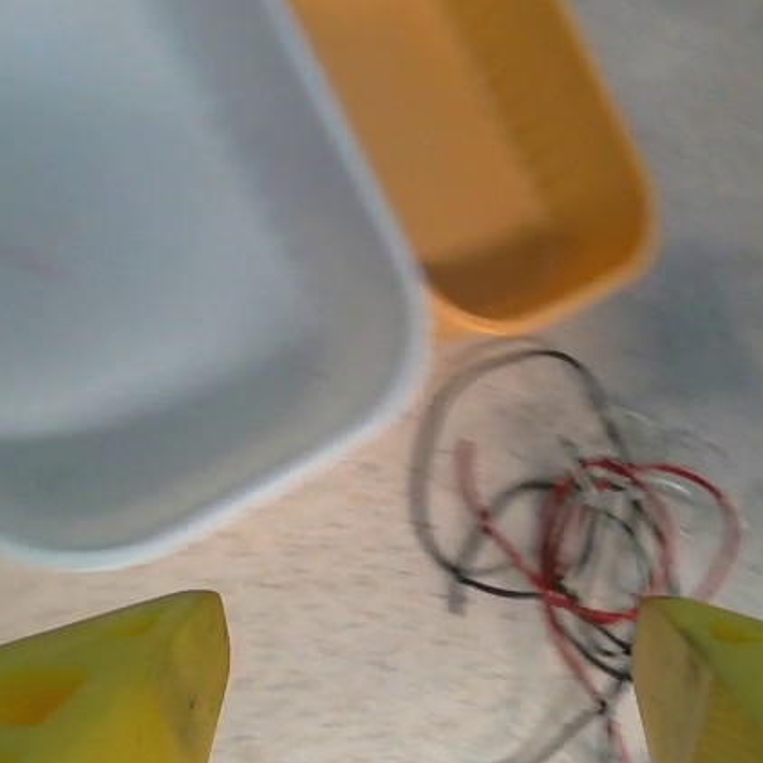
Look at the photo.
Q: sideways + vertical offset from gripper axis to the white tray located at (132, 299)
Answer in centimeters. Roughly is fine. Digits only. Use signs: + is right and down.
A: (-11, 2)
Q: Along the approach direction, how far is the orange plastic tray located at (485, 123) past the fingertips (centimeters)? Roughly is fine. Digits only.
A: 34
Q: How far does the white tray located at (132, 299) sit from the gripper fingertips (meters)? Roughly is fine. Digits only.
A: 0.21
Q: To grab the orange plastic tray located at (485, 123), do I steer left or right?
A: right
